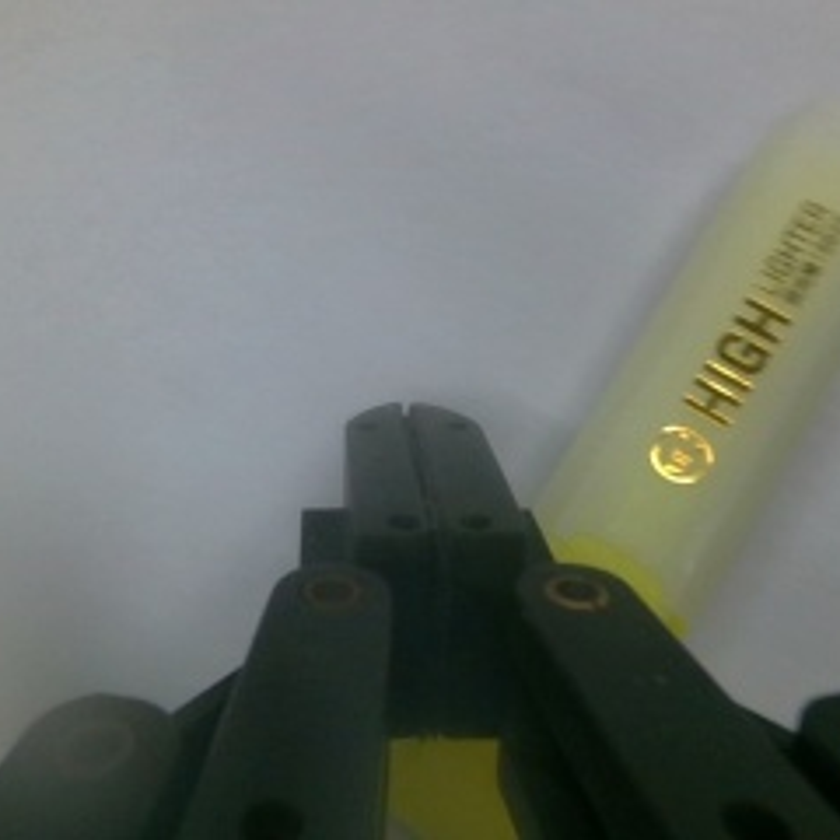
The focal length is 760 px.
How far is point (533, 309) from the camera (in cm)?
12.1
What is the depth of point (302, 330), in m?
0.123
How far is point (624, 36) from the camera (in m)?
0.134
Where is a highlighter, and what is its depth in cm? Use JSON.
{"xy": [656, 488], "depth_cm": 10.7}
